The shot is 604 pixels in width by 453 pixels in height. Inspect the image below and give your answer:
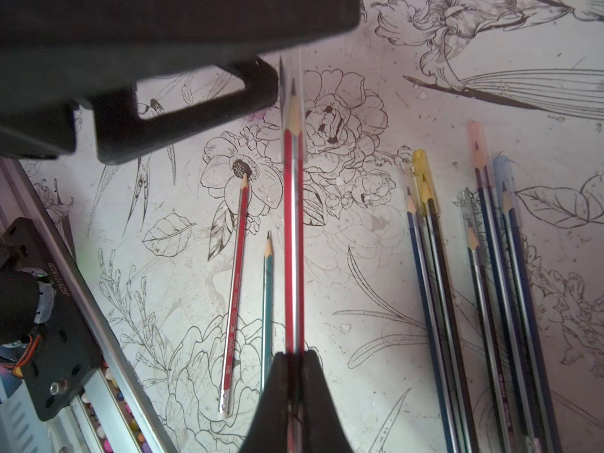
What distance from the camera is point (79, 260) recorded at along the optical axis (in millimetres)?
259

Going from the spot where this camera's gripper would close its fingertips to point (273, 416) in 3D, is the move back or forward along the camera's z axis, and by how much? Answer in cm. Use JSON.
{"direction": "back", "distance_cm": 3.0}

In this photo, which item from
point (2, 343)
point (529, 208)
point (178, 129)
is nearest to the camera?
point (178, 129)

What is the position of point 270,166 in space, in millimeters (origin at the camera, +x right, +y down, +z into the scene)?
(-29, -50, 227)

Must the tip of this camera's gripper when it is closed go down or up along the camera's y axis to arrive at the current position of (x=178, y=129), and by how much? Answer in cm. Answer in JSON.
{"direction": "up", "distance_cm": 8.7}

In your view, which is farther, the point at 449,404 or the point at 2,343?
the point at 2,343

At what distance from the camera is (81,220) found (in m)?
0.269

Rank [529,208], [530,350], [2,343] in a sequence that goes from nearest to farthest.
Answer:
1. [530,350]
2. [529,208]
3. [2,343]

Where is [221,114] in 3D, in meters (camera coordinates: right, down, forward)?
(-0.035, -0.045, 0.109)

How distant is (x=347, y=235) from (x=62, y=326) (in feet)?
0.899

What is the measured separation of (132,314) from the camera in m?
0.230

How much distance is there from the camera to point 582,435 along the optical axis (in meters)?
0.146

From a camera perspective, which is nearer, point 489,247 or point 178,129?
point 178,129

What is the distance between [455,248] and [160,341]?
24.4 cm

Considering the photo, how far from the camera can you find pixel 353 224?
199 mm

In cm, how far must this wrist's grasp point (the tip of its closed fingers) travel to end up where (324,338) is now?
9.6

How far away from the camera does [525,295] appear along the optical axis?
15.9cm

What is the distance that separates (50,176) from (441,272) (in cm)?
42.6

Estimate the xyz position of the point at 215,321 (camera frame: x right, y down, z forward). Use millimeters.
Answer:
(-72, 73, 209)

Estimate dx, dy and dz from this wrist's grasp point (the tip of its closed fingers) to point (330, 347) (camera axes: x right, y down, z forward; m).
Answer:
(0.023, 0.031, 0.089)

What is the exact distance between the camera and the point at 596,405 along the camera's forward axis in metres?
0.147

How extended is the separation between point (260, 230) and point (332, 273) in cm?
7.0

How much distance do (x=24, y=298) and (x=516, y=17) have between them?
0.471 m

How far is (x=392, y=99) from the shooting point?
21.3cm

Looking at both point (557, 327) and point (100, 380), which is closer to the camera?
point (557, 327)

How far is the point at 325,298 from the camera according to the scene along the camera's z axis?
0.631 ft

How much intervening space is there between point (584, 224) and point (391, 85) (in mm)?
157
